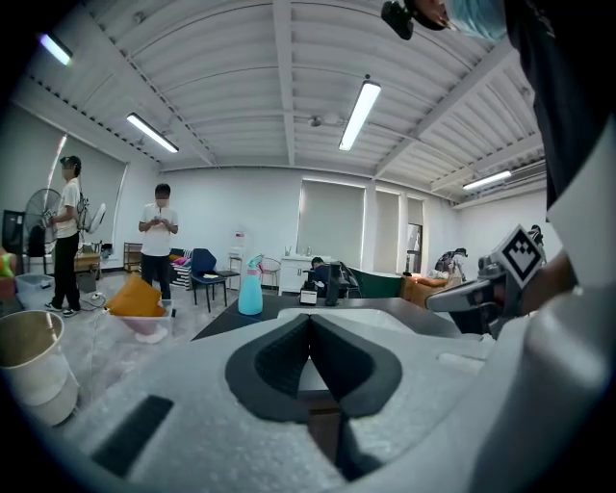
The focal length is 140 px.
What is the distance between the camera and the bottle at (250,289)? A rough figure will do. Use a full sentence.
Looking through the camera, the bottle at (250,289) is about 0.5 m away.
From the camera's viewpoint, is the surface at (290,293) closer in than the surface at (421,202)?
yes
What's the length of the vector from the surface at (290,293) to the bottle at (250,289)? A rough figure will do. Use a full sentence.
The direct distance between the surface at (290,293) and the bottle at (250,289) works out to 2.4 m.
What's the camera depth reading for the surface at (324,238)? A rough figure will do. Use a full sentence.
The surface at (324,238) appears at a camera distance of 3.3 m.
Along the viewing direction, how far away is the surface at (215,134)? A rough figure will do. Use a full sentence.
The surface at (215,134) sits 2.1 m from the camera.
